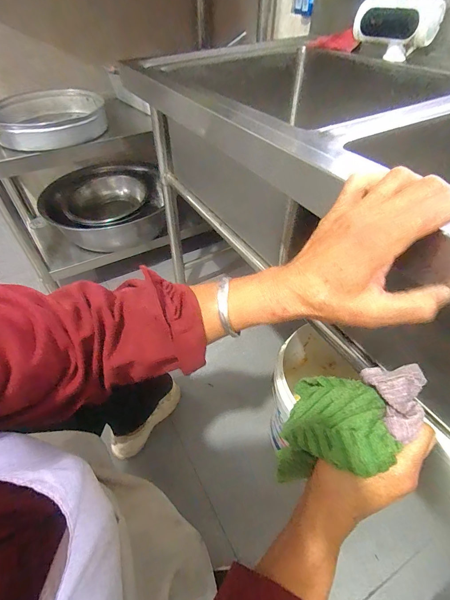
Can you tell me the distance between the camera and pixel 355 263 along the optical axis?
0.235 meters

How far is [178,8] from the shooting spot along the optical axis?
119.8 cm

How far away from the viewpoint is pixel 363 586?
2.123 feet

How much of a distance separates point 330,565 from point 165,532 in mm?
330

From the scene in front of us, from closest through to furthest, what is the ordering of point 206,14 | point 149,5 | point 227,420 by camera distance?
point 227,420 < point 149,5 < point 206,14

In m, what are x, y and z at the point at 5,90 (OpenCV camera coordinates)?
(-0.842, -0.790, 1.155)

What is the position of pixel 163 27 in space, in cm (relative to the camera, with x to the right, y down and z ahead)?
(-25.0, -108.0, 125.9)

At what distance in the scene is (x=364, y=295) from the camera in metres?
0.237

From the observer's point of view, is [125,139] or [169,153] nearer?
[169,153]

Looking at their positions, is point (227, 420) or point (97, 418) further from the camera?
point (227, 420)

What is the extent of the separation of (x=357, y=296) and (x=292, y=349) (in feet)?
1.588

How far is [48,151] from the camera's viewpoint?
2.921ft

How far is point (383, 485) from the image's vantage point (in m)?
0.255

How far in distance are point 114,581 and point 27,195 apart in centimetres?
149.4

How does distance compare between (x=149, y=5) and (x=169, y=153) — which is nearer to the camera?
(x=169, y=153)

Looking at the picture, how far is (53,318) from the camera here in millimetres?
264

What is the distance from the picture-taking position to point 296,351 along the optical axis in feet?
2.308

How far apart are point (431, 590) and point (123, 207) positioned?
1561 millimetres

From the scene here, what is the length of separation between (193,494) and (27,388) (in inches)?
27.19

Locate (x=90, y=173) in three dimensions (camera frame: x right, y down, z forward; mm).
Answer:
(-638, -586, 1416)

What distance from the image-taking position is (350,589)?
649 mm

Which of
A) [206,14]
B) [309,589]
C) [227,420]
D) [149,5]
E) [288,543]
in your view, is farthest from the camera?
[206,14]

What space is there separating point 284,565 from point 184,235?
4.034 feet
